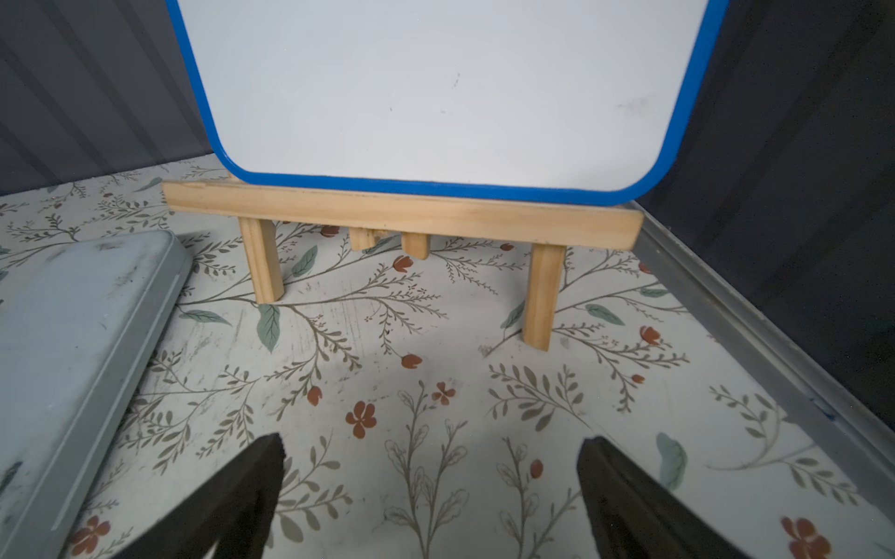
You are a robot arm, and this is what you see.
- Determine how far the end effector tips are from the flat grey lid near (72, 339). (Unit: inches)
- About 8.3 in from the flat grey lid near (72, 339).
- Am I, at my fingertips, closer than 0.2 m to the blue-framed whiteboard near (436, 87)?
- yes
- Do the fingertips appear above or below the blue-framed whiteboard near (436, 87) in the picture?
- In the picture, the fingertips are below the blue-framed whiteboard near (436, 87).
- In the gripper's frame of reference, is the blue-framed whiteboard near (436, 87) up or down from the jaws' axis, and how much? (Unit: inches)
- The up/down move of the end effector in its own frame that lines it up with the blue-framed whiteboard near (436, 87) is 3.7 in up.
